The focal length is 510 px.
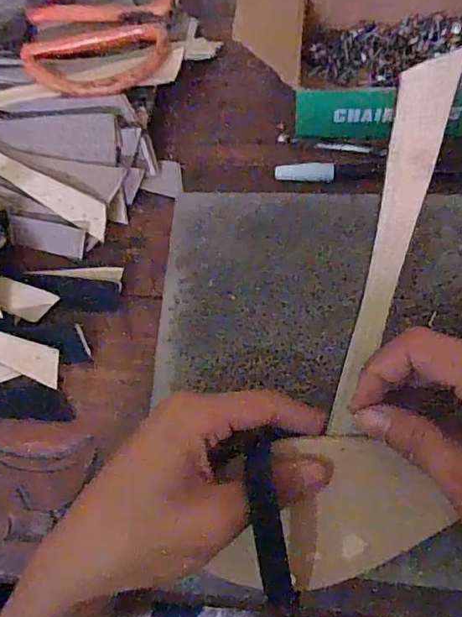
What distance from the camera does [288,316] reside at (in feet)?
0.97

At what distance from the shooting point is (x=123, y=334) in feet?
1.06

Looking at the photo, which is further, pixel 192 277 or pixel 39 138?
pixel 39 138

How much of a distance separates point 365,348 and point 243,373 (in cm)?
8.6

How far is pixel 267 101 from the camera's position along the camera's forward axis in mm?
350

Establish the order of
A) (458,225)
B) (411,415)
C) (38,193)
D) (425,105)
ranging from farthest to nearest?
1. (38,193)
2. (458,225)
3. (411,415)
4. (425,105)

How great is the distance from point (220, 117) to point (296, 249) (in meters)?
0.11

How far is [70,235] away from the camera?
0.33m

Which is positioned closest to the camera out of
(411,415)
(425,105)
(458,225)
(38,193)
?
(425,105)

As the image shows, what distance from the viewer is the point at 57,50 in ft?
1.13

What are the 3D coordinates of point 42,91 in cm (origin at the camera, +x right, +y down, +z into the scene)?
(-11.9, -13.6, 33.7)

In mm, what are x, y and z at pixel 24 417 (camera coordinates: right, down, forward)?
(-127, 68, 315)

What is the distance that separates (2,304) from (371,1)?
0.957ft

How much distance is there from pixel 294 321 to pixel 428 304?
0.08 meters

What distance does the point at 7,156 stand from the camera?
13.44 inches

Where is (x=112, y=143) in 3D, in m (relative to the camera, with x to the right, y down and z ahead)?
(-0.073, -0.102, 0.327)

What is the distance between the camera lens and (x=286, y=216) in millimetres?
312

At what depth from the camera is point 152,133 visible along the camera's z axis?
34.6 centimetres

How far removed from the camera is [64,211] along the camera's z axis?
1.074 feet

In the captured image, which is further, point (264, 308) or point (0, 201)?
point (0, 201)

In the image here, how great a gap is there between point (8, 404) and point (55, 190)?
0.14 meters

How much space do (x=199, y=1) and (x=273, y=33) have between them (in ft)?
0.42

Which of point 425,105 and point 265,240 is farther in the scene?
point 265,240
